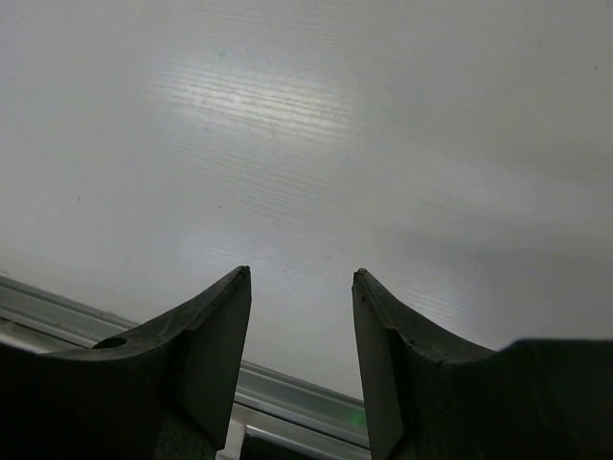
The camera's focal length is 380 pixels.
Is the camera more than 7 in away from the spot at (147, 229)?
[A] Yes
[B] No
[A] Yes
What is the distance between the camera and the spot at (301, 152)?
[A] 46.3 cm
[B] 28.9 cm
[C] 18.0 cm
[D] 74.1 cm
[B] 28.9 cm
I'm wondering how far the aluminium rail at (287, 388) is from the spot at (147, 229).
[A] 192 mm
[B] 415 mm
[A] 192 mm
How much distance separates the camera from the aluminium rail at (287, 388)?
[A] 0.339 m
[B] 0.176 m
[A] 0.339 m
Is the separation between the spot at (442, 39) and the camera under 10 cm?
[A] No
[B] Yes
[A] No
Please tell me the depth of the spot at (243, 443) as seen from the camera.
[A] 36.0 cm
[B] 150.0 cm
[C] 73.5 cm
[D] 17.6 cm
[A] 36.0 cm
